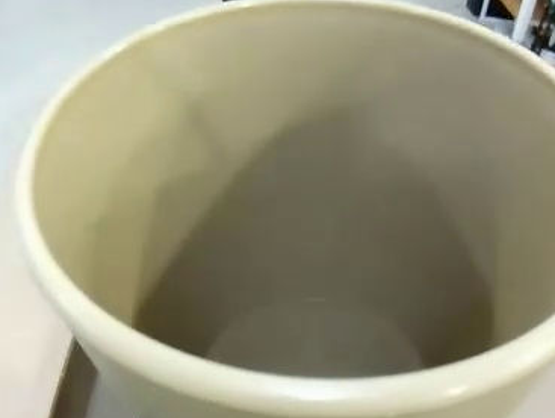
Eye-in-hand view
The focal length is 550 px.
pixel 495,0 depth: 286 cm
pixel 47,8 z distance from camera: 285 cm
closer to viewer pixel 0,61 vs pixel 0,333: pixel 0,333
